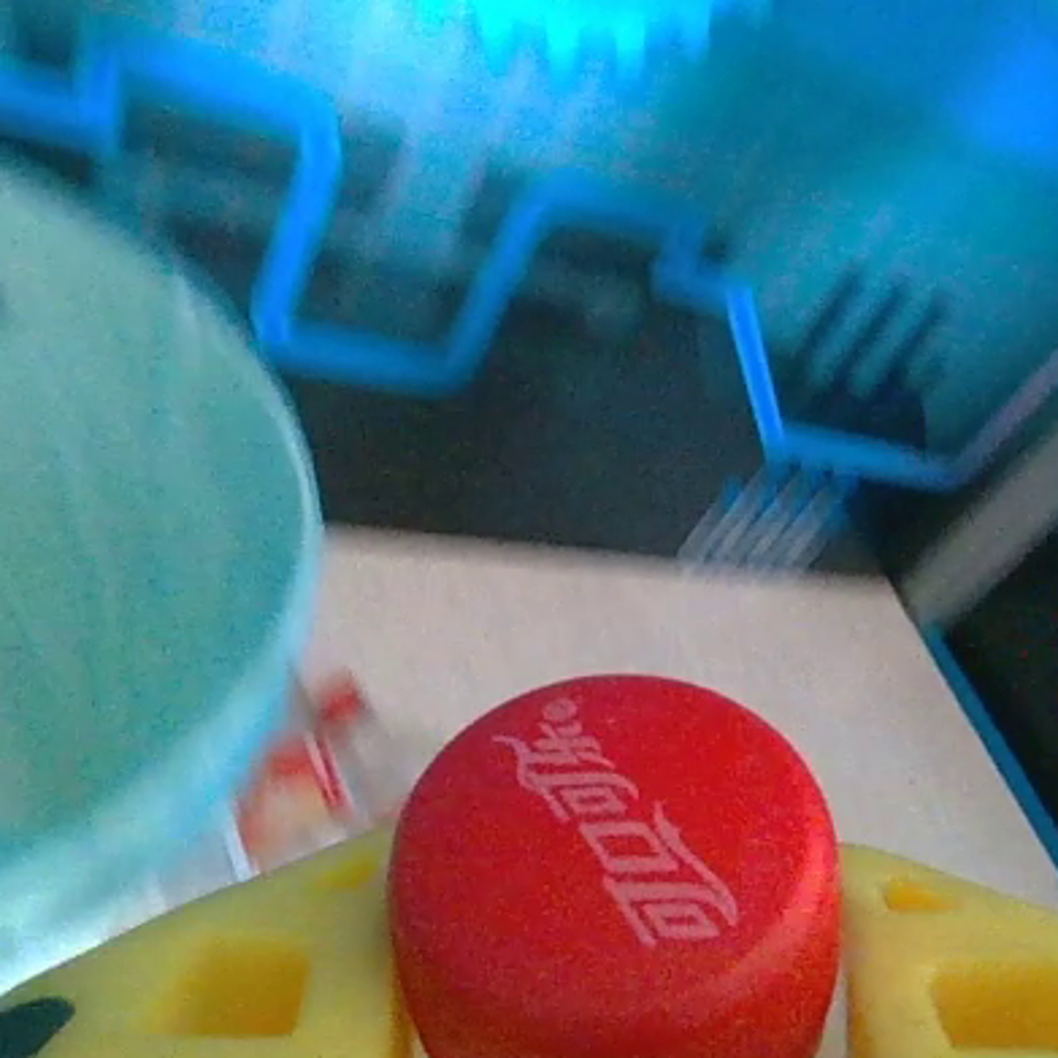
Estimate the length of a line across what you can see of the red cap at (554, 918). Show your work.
True size ≈ 2.8 cm
Endpoints: (391, 918), (837, 918)
Size in pixels = 837 − 391 = 446 px
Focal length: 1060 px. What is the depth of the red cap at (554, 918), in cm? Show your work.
Distance = focal length × true size / size in pixels = 1060 × 2.8 / 446 = 6.7 cm
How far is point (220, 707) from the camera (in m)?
0.254
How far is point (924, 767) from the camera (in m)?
0.846
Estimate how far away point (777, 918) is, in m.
0.062
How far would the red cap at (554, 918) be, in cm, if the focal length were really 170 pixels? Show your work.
Distance = focal length × true size / size in pixels = 170 × 2.8 / 446 = 1.1 cm
